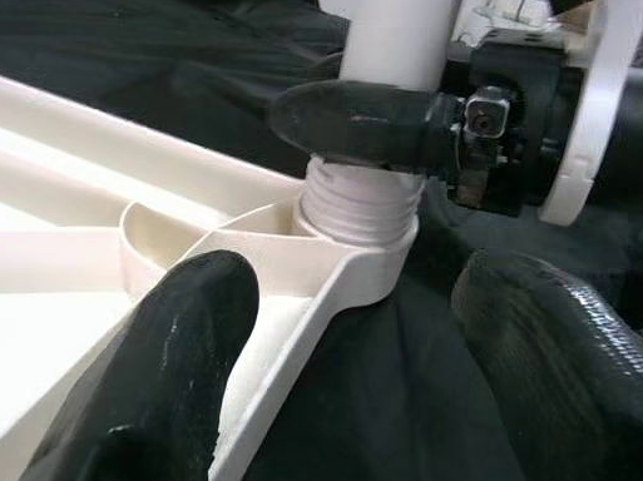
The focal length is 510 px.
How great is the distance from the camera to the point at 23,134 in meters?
0.26

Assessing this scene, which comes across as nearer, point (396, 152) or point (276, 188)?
point (396, 152)

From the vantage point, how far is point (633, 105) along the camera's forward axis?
0.527ft

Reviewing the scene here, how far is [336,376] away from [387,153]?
0.312ft

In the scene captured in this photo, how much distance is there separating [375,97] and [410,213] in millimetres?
65

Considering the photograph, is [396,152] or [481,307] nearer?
[481,307]

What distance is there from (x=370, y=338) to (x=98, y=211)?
0.14m

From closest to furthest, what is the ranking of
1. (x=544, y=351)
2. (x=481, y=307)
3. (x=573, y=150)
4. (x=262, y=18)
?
1. (x=544, y=351)
2. (x=481, y=307)
3. (x=573, y=150)
4. (x=262, y=18)

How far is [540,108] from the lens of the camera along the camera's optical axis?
0.532 feet

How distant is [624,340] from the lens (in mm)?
65

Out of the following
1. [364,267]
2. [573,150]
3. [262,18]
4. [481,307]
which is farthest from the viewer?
[262,18]

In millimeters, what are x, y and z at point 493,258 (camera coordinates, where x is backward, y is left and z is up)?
(-92, -31, -3)

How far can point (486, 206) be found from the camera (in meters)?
0.19

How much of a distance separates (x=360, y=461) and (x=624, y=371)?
0.14 m

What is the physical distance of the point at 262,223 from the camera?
0.22 metres

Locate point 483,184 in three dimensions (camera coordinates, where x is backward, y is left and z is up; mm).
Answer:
(-178, -56, 19)

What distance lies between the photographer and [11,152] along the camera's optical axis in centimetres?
23.2

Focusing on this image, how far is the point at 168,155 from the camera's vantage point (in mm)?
235

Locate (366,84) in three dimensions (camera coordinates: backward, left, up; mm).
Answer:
(-181, -16, 55)

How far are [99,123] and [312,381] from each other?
0.16m

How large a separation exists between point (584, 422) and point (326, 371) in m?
0.16

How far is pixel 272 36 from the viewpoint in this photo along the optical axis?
54.4 cm
